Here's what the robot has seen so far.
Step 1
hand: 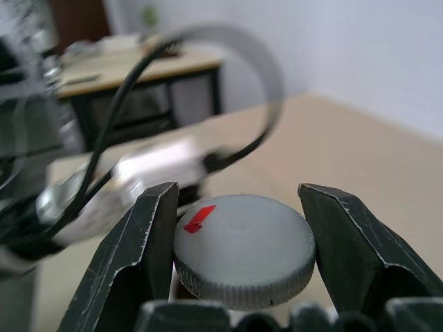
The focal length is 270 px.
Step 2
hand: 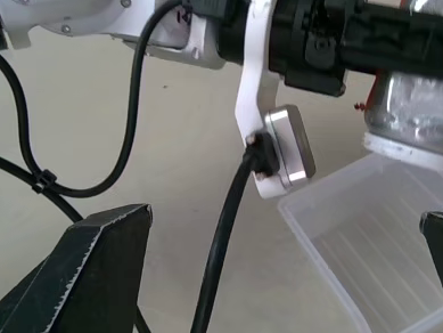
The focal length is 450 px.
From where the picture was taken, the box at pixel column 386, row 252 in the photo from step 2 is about 0.280 m away.
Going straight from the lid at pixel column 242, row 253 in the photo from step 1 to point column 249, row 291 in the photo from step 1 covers 0.013 m.
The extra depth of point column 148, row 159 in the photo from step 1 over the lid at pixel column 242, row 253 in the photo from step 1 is 0.065 m.
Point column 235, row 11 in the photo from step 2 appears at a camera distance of 0.221 m.
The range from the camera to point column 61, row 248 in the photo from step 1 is 0.262 m.
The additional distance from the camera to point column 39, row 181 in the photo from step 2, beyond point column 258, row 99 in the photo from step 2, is 0.069 m.
